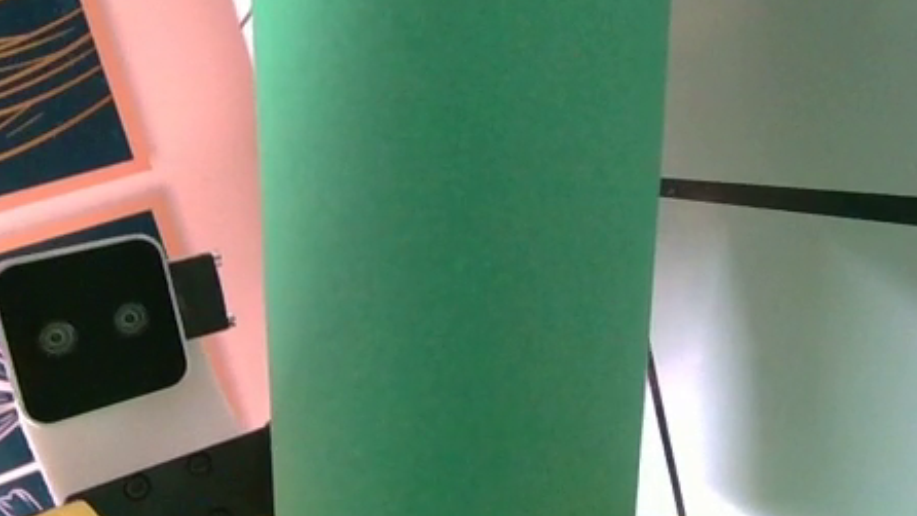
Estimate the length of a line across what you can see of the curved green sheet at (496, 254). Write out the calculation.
Actual size ≈ 3.3 cm
Endpoints: (266, 254), (652, 254)
Size in pixels = 652 - 266 = 386 px
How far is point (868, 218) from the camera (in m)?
0.112
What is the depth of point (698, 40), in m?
0.134
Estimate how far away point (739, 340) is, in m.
0.151
